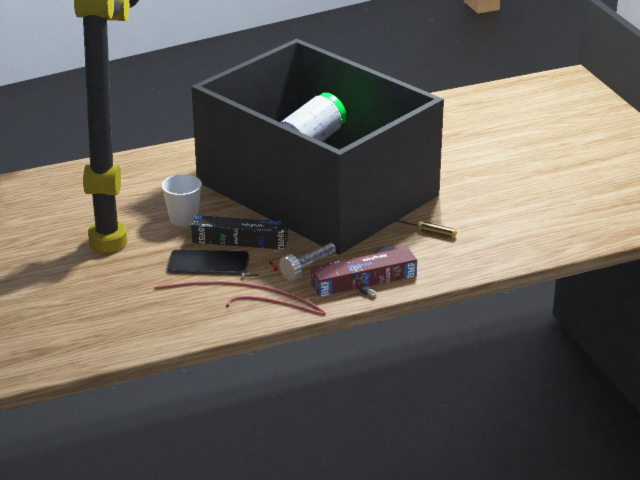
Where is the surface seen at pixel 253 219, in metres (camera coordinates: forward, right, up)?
(2.867, -0.128, 0.040)

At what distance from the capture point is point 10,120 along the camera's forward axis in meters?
4.836

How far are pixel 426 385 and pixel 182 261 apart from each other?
1.067 metres

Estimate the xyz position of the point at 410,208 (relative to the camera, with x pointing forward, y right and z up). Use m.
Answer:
(2.959, 0.180, 0.063)

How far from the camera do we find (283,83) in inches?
123.38

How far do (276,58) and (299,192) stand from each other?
37.8 cm

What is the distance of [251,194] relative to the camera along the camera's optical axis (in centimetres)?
295.4

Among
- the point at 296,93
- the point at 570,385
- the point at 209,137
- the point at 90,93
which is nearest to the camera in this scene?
the point at 90,93

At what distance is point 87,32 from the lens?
2.669 m

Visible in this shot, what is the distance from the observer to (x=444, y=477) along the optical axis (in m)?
3.398

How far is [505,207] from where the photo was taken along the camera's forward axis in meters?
2.980

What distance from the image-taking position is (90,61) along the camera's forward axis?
2.687 meters

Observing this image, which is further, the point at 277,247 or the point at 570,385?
the point at 570,385

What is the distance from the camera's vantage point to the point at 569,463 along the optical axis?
11.276 feet

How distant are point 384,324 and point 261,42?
68.70 inches

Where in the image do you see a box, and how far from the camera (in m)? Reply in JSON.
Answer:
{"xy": [363, 271], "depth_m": 2.726}

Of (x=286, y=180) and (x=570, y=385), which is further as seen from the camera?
(x=570, y=385)

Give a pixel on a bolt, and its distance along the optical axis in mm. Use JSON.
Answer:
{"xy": [295, 264], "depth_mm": 2738}

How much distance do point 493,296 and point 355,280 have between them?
1332mm
